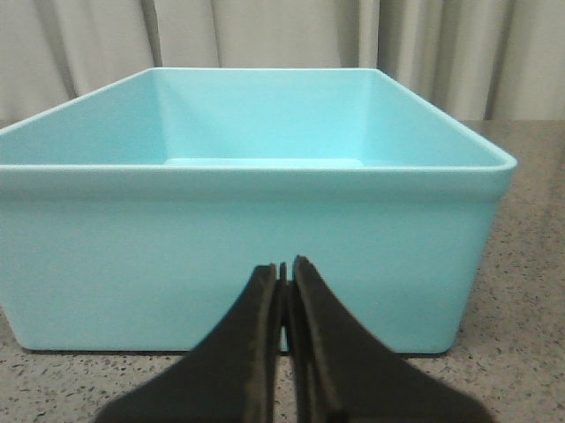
Between the blue box at column 256, row 238 and pixel column 253, row 328, the one that lies farther from the camera is the blue box at column 256, row 238.
Between pixel column 154, row 311 and pixel column 481, row 298, the one that lies farther from the camera is pixel column 481, row 298.
Between pixel column 239, row 195 and pixel column 410, row 21, the one that lies farther from the camera is pixel column 410, row 21.
Measured in 3D, the distance from pixel column 133, row 223 to the blue box at column 256, row 238 is 5 centimetres.
